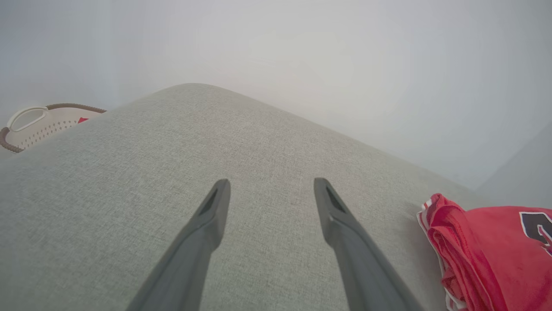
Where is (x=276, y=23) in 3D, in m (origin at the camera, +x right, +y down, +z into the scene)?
(0.001, -0.396, 0.581)

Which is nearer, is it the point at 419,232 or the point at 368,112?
the point at 419,232

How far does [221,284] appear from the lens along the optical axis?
181 millimetres

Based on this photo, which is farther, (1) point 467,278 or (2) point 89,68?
(2) point 89,68

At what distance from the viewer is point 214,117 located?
37.2 cm

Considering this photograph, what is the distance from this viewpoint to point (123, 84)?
77.2cm

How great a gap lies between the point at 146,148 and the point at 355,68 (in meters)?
0.577

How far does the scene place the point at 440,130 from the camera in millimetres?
647

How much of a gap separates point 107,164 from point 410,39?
27.95 inches

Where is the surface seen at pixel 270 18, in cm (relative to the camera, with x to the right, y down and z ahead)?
(-1.7, -40.8, 57.7)

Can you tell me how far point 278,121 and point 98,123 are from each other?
29.6 cm

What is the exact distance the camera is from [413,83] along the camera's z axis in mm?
595

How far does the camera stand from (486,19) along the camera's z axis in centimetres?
48.6

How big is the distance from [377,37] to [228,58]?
432 mm

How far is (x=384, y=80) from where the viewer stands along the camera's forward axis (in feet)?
1.984

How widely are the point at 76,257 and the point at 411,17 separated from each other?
0.764 meters

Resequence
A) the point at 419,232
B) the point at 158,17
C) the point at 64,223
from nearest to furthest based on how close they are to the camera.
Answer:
the point at 64,223
the point at 419,232
the point at 158,17

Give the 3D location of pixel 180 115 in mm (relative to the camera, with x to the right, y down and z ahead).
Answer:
(-160, -83, 352)

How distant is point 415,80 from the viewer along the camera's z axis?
1.934 ft

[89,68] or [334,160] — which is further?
[89,68]

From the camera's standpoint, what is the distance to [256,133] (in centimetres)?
36.2

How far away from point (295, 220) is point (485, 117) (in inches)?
28.76

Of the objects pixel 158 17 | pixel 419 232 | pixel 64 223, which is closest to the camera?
pixel 64 223
